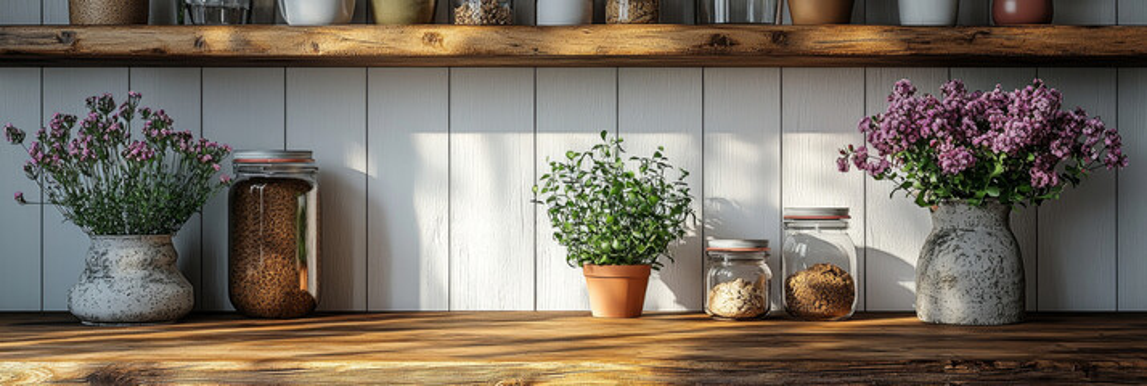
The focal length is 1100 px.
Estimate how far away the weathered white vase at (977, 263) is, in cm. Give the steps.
Endpoints: (969, 203), (969, 325)
True size ≈ 19.5 cm
Size in the image = 325 - 203 = 122 px
Distance = focal length × true size / size in the image = 1100 × 19.5 / 122 = 175.8 cm
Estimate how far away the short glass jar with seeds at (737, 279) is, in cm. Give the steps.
Endpoints: (737, 238), (737, 319)
True size ≈ 13.4 cm
Size in the image = 319 - 238 = 81 px
Distance = focal length × true size / size in the image = 1100 × 13.4 / 81 = 182.0 cm
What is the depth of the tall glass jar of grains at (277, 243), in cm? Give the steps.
Endpoints: (272, 149), (272, 318)
True size ≈ 27.8 cm
Size in the image = 318 - 149 = 169 px
Distance = focal length × true size / size in the image = 1100 × 27.8 / 169 = 180.9 cm
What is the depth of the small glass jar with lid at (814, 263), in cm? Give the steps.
Endpoints: (819, 207), (819, 320)
True size ≈ 19.0 cm
Size in the image = 320 - 207 = 113 px
Distance = focal length × true size / size in the image = 1100 × 19.0 / 113 = 185.0 cm
